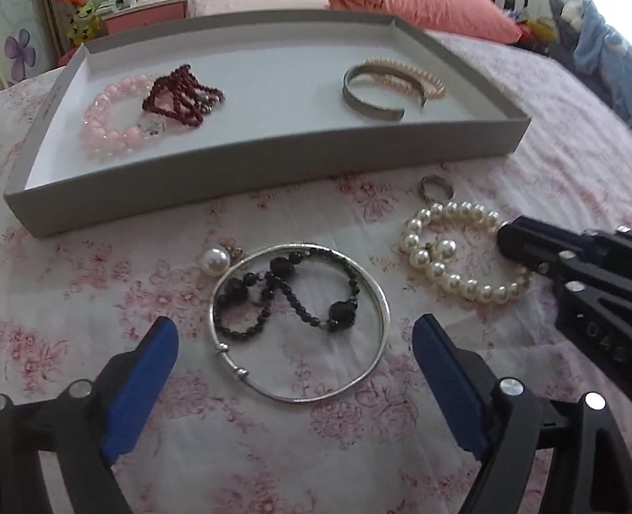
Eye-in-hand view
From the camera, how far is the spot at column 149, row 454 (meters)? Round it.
Close to 0.09 metres.

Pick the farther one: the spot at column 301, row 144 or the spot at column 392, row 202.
The spot at column 392, row 202.

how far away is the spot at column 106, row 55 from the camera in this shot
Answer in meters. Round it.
It's 0.22 metres away.

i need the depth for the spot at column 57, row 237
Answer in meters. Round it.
The depth is 0.14 metres.

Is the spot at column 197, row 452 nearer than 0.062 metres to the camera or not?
no

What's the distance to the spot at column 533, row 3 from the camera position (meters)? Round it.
1.62 metres, roughly.

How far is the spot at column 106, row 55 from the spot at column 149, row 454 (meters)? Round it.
0.31 metres

